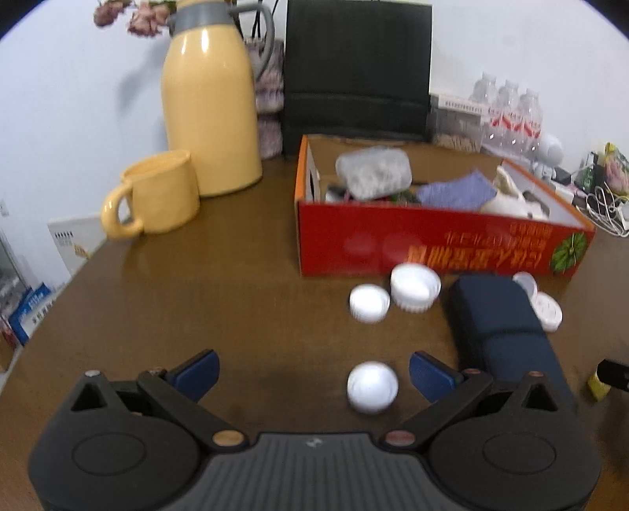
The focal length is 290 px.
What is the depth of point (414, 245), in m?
0.22
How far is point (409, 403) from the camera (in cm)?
16.0
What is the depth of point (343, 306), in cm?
22.3
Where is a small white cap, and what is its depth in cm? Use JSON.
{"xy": [370, 300], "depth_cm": 21.4}
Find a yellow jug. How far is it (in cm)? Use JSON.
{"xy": [208, 98], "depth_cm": 30.1}
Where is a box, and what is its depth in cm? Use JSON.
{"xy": [341, 238], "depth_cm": 22.0}
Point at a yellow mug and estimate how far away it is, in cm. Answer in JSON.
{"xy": [160, 188], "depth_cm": 28.5}
